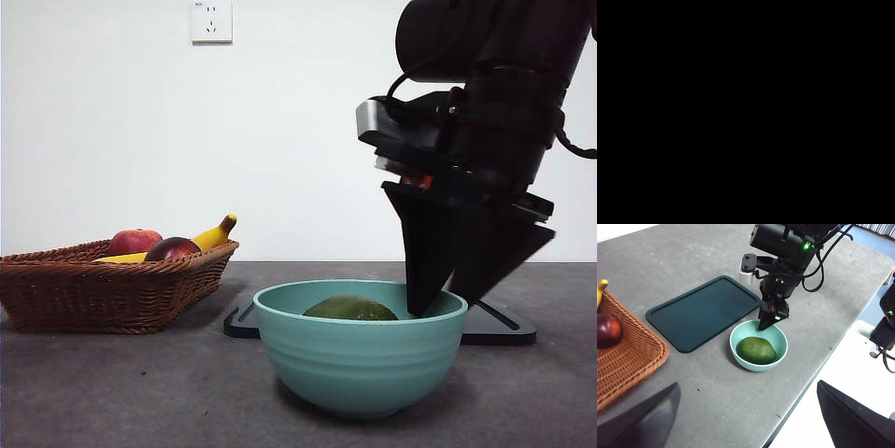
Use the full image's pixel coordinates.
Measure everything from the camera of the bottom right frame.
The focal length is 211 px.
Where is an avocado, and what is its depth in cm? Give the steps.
Location: (756, 350)
Edges: (737, 346), (776, 355)
Apparent size = √((776 - 737)² + (355 - 346)²) = 40 px
True size ≈ 8.5 cm
Distance = focal length × true size / apparent size = 211 × 8.5 / 40 = 44.8 cm
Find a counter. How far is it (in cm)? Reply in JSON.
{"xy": [713, 406], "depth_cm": 39.3}
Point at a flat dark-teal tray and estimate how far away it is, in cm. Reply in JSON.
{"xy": [690, 317], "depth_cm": 52.4}
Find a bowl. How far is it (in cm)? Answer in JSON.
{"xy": [779, 357], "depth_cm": 44.0}
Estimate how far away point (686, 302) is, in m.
0.56
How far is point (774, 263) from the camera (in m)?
0.41
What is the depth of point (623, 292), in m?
0.56
